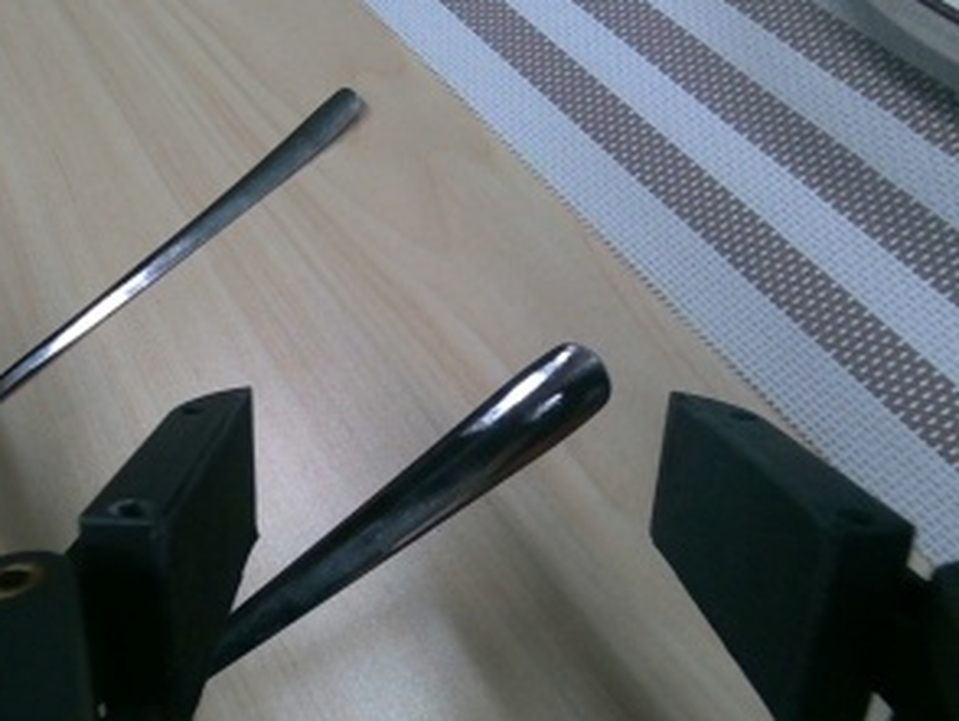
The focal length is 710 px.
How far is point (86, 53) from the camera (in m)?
0.226
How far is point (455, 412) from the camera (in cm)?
15.3
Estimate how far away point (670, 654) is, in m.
0.127
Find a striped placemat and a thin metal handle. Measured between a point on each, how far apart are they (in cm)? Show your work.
Striped placemat: pixel (836, 213), depth ≈ 14.3 cm
Thin metal handle: pixel (327, 122), depth ≈ 18.8 cm
Difference in the image plane ≈ 11.2 cm
Depth difference = 18.8 - 14.3 = 4.5 cm
Straight-line distance = sqrt(difference in the image plane^2 + depth difference^2) = sqrt(11.2^2 + 4.5^2) = 12.1 cm
